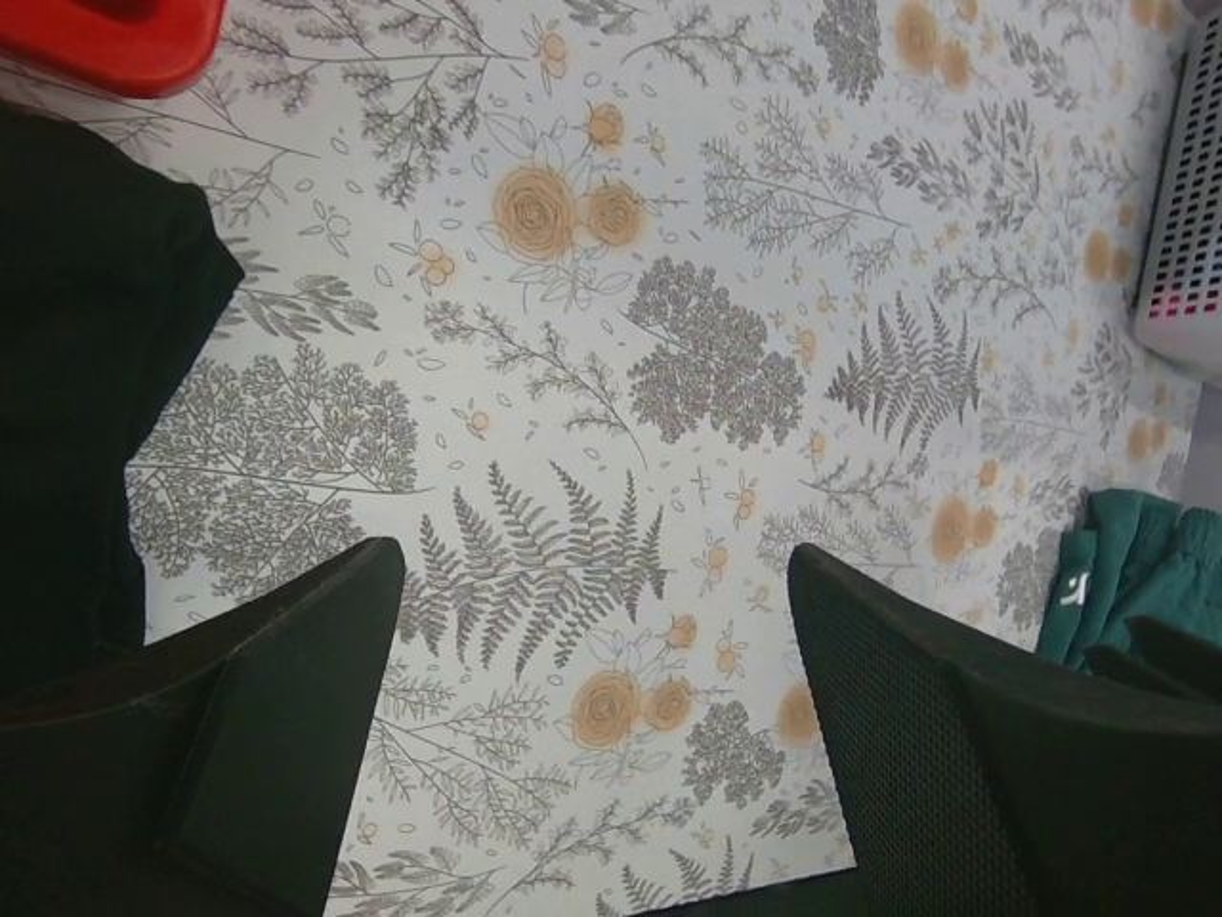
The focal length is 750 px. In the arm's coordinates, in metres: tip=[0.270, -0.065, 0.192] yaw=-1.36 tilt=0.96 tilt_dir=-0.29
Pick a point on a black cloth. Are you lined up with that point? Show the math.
Black cloth: at (121, 277)
Where the gripper would land if lowered vertically: (343, 481)
Gap right in the picture ≈ -0.074 m
Gap up in the picture ≈ 0.065 m
Picture right, in the arm's axes = (cos(yaw), sin(yaw)) = (cos(-1.36), sin(-1.36)) = (0.209, -0.978)
Picture up, in the arm's axes = (-sin(yaw), cos(yaw)) = (0.978, 0.209)
Move = gap right × picture right + gap up × picture up = -0.074 × (0.209, -0.978) + 0.065 × (0.978, 0.209) = (0.048, 0.086) m
New position = tip + move = (0.270, -0.065) + (0.048, 0.086) = (0.318, 0.021) m
Distance to move = √(0.048² + 0.086²) = 0.098 m
Lined up (within 0.02 m)? 0.098 ≥ 0.02, so no
